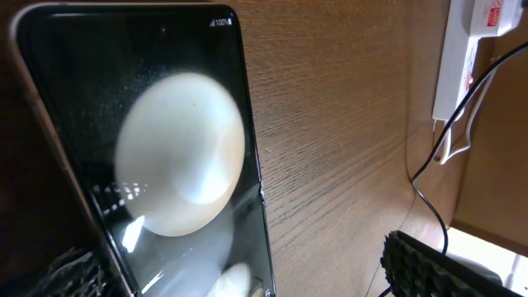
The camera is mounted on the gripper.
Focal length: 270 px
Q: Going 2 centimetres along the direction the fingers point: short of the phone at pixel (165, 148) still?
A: Nope
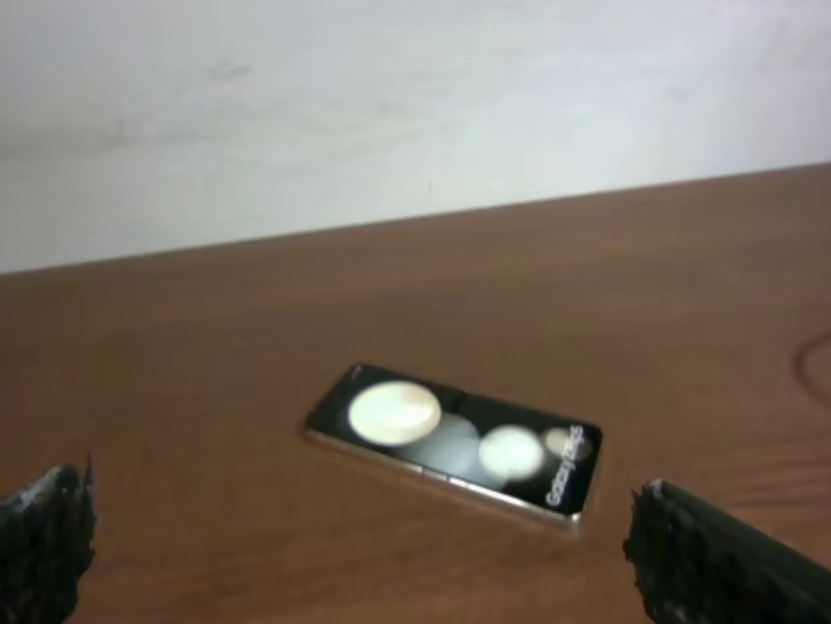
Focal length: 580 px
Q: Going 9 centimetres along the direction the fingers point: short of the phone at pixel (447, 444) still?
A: Yep
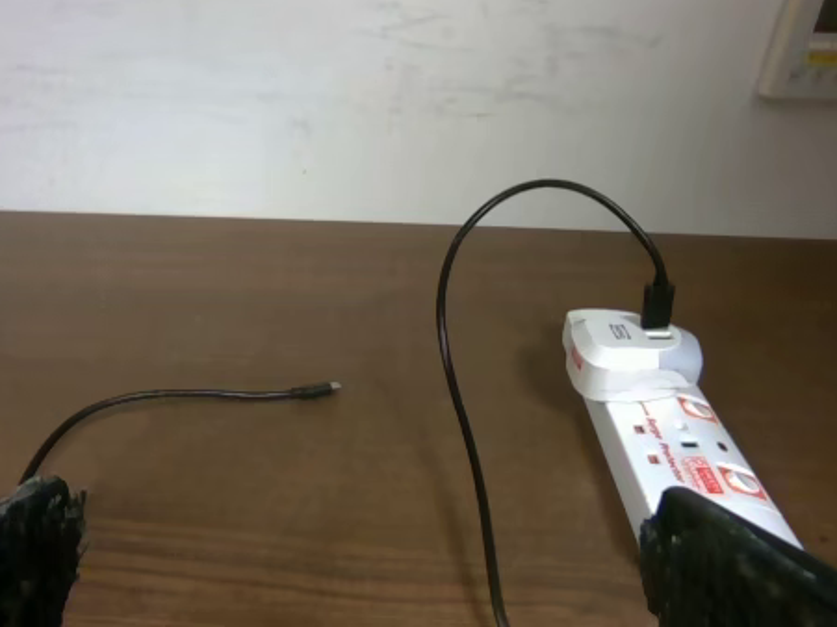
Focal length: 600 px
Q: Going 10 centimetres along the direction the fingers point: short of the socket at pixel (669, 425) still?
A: Yep
